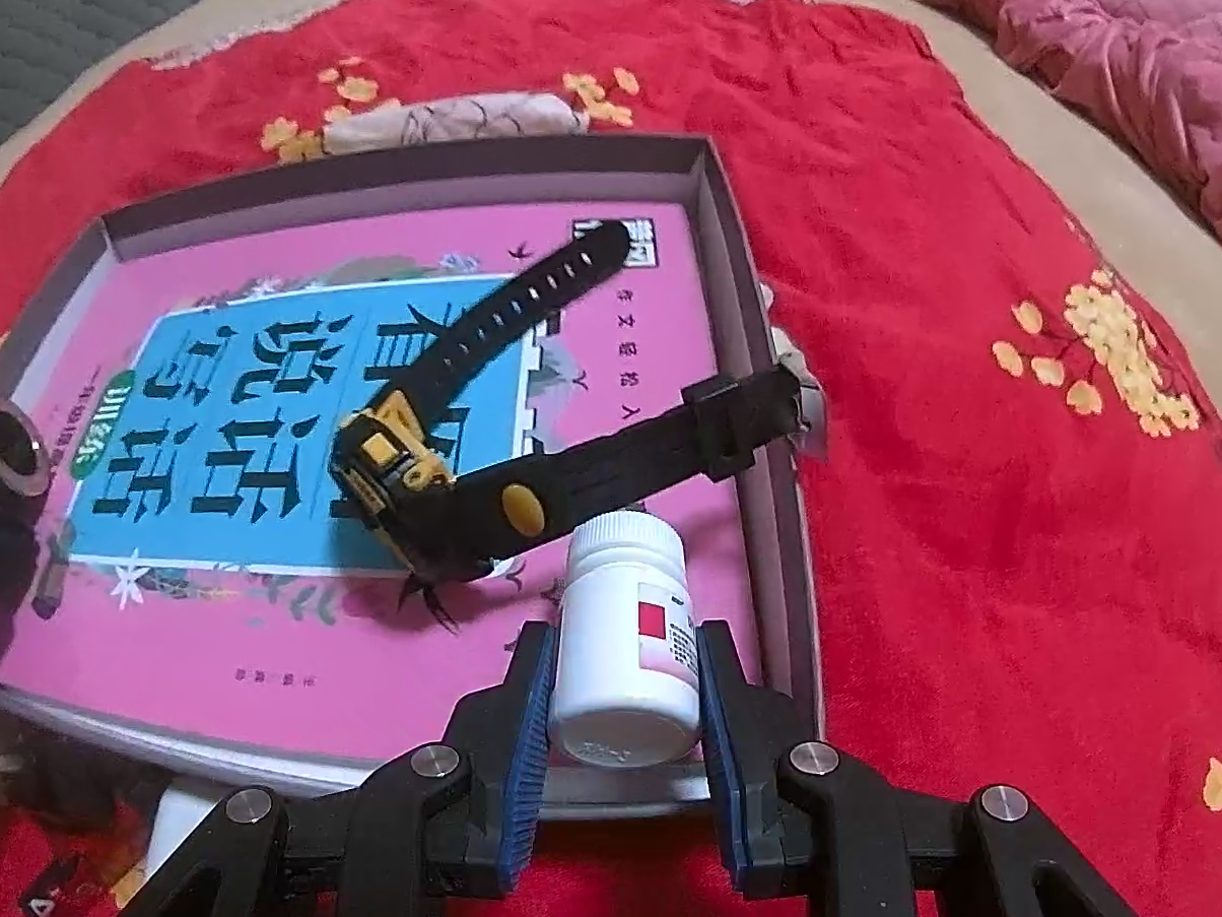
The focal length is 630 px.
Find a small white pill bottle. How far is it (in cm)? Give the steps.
Location: (627, 645)
Edge pixels: (558, 638), (694, 638)
Span in the image = 694 - 558 = 136 px
Real span ≈ 2.4 cm
Distance from the camera = focal length × real span / span in the image = 630 × 2.4 / 136 = 11.1 cm
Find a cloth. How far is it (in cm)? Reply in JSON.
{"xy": [1044, 604], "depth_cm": 15.9}
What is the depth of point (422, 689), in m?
0.135
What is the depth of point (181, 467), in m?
0.165
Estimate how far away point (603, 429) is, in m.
0.176
